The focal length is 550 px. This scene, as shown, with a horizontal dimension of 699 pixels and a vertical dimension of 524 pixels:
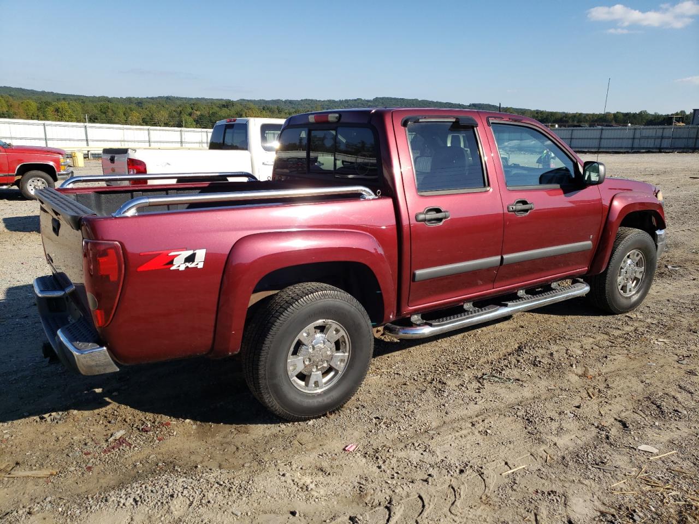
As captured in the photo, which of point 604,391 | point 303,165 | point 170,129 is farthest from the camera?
point 170,129

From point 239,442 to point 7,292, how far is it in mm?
4142

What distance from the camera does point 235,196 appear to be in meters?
3.26

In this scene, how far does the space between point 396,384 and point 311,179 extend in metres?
1.85

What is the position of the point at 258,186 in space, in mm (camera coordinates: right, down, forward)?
(-853, -705, 5160)

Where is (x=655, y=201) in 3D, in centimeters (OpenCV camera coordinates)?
(312, -62, 565)

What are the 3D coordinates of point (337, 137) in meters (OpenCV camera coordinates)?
(-0.10, -0.99, 4.41)

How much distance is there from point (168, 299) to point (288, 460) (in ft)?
3.78

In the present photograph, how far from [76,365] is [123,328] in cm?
32

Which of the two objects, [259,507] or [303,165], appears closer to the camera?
[259,507]

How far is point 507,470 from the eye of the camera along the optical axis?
3125 mm

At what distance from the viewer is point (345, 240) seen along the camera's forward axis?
3568 mm

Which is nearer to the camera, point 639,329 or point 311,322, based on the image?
point 311,322

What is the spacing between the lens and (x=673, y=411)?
379cm

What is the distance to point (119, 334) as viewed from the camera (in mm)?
3021

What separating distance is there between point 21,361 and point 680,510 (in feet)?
15.0

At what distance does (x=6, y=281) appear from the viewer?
256 inches

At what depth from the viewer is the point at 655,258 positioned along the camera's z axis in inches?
228

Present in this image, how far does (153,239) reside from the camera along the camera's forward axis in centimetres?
296

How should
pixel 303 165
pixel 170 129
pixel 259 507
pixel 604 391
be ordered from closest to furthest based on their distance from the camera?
pixel 259 507 → pixel 604 391 → pixel 303 165 → pixel 170 129

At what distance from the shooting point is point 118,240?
2.88 metres

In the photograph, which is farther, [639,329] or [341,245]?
[639,329]

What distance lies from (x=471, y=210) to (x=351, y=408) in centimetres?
171
